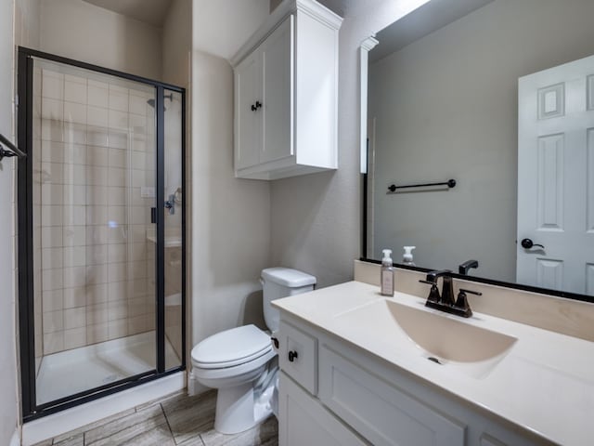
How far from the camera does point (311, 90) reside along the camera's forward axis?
1.31 meters

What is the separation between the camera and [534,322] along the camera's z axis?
0.81 m

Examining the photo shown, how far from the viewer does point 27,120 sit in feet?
4.44

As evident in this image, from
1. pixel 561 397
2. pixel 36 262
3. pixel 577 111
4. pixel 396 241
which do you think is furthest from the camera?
pixel 36 262

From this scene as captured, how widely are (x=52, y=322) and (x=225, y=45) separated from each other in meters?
2.32

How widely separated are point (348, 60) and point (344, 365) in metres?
1.39

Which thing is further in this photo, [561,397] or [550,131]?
[550,131]

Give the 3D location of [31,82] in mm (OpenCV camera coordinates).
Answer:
(-1364, -721, 1364)

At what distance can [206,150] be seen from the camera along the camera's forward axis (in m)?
1.72

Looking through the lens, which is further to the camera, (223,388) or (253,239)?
(253,239)

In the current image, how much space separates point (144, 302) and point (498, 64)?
248 cm

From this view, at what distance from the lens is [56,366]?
1837 millimetres

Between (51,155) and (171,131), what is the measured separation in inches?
35.5

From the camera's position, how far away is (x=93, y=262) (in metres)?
2.11

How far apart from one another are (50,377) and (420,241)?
2.35 meters

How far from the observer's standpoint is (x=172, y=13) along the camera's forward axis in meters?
2.08

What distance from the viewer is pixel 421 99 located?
1.15 m

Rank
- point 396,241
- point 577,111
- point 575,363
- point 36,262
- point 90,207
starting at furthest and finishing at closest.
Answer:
point 90,207 > point 36,262 > point 396,241 > point 577,111 > point 575,363

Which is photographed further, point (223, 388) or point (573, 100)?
point (223, 388)

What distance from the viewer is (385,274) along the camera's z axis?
1.11 metres

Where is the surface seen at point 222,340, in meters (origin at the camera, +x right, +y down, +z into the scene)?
(-0.41, 0.64, 1.45)

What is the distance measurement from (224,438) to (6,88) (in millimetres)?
1922

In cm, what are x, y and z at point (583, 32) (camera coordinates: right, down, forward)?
(82, -54, 76)
